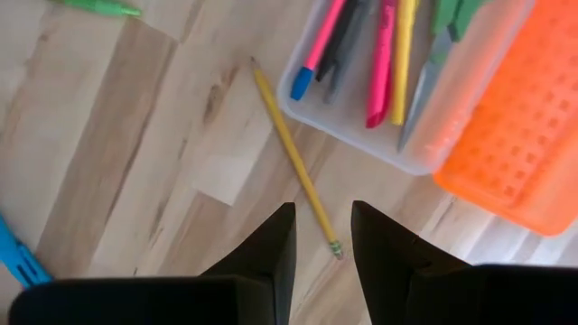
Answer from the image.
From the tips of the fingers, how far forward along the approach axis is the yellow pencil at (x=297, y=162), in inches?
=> roughly 5.3 in
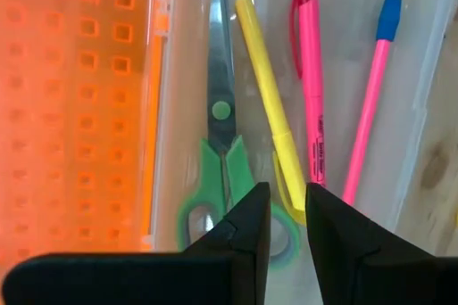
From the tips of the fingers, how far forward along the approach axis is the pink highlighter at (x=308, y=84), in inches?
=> roughly 2.7 in
